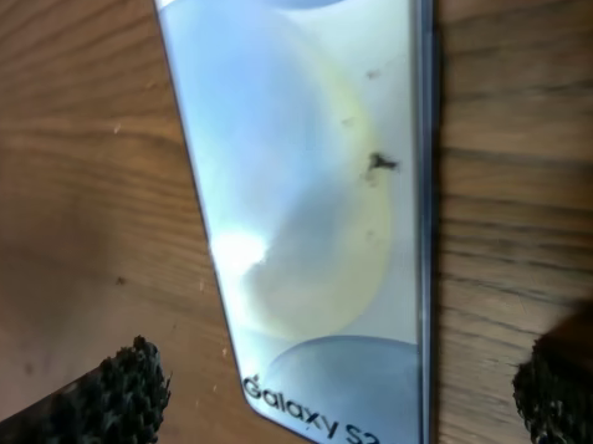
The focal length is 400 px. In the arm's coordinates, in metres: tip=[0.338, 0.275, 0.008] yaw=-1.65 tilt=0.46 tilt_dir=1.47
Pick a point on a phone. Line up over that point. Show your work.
Phone: at (305, 70)
Going straight down, the gripper lands at: (381, 326)
Offset right in the picture ≈ -0.020 m
Offset up in the picture ≈ 0.064 m
Picture right, in the arm's axes = (cos(yaw), sin(yaw)) = (cos(-1.65), sin(-1.65)) = (-0.079, -0.997)
Picture up, in the arm's axes = (-sin(yaw), cos(yaw)) = (0.997, -0.079)
Move = offset right · picture right + offset up · picture up = -0.020 · (-0.079, -0.997) + 0.064 · (0.997, -0.079) = (0.065, 0.015) m
Goal = tip + move = (0.338, 0.275) + (0.065, 0.015) = (0.403, 0.290) m
Distance to move = √(0.065² + 0.015²) = 0.067 m
Already lined up (within 0.02 m)? 0.067 ≥ 0.02, so no
